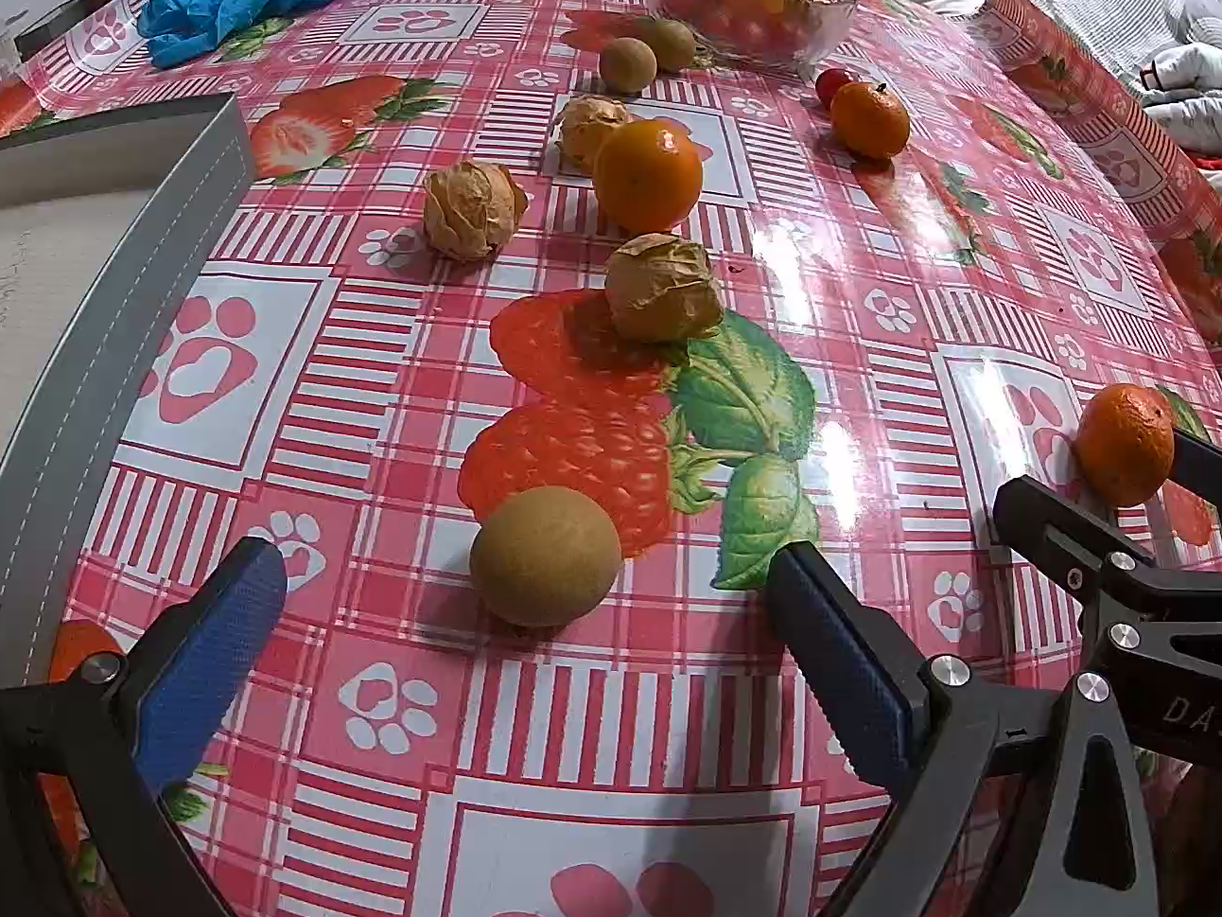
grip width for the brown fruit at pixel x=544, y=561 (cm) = 2.7
